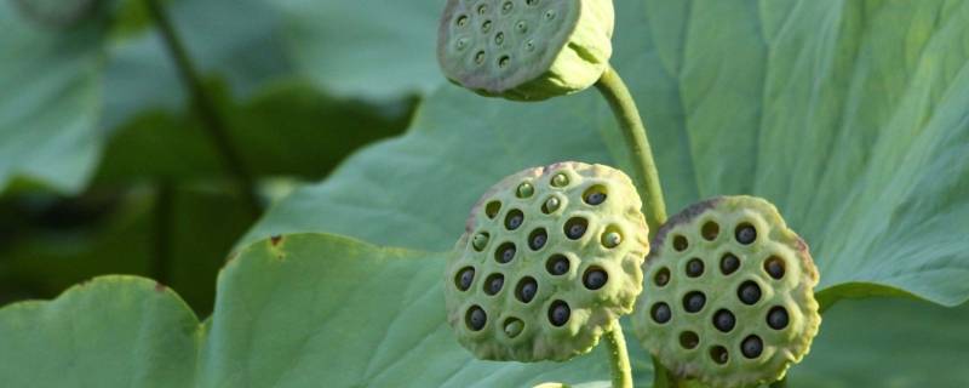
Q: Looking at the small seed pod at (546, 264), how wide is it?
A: 0.099 m
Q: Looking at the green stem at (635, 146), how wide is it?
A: 0.009 m
